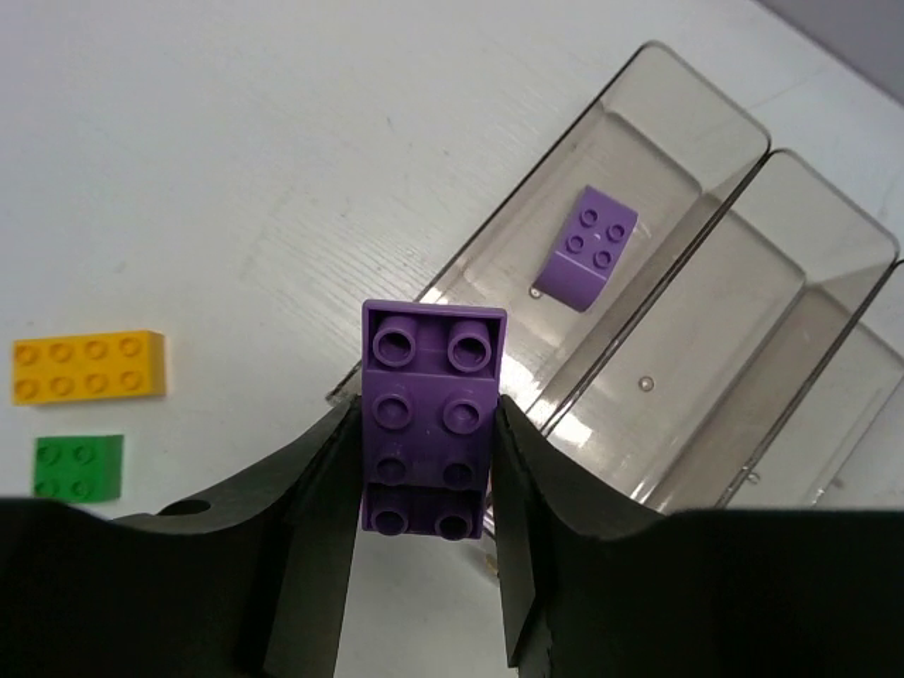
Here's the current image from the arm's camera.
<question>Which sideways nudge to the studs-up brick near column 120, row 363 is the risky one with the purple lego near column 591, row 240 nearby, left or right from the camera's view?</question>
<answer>right</answer>
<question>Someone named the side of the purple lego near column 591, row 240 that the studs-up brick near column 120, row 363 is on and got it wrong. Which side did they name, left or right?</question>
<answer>right</answer>
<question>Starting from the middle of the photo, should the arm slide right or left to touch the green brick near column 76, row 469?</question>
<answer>left</answer>
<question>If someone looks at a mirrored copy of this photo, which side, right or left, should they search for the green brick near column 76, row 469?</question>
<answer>right</answer>
